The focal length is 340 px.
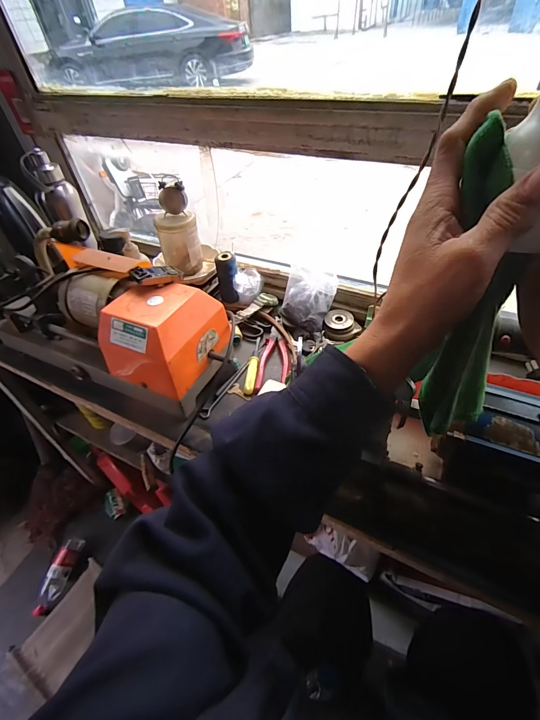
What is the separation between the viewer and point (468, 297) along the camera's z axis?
0.651 feet

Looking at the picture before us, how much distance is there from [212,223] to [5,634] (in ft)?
4.027

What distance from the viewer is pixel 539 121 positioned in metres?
0.196

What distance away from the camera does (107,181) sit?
6.612 feet

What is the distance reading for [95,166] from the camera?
5.945 ft

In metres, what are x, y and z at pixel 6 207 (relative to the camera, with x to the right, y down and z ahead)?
(-0.500, -0.289, 0.654)

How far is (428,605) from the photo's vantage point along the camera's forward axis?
62.3 centimetres

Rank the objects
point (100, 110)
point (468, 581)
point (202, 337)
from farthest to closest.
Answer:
point (100, 110)
point (202, 337)
point (468, 581)

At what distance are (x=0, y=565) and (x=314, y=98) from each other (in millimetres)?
1447

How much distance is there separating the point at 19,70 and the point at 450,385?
894 mm

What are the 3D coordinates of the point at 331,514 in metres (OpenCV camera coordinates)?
(0.079, 0.196, 0.439)

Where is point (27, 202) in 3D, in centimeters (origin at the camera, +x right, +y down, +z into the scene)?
(-50.5, -32.8, 71.9)

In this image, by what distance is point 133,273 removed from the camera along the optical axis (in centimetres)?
51.9

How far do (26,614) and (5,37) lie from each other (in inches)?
54.31

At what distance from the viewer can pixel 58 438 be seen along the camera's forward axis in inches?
41.73

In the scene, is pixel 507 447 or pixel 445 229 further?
pixel 507 447

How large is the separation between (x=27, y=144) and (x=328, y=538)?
1.058 meters

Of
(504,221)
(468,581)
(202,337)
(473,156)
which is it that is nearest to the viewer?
(504,221)

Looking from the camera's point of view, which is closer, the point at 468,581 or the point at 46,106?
the point at 468,581

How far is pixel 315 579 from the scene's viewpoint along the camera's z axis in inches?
23.80

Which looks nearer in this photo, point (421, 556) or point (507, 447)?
point (507, 447)

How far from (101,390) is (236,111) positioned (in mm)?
500

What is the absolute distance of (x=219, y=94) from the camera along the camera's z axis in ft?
1.739
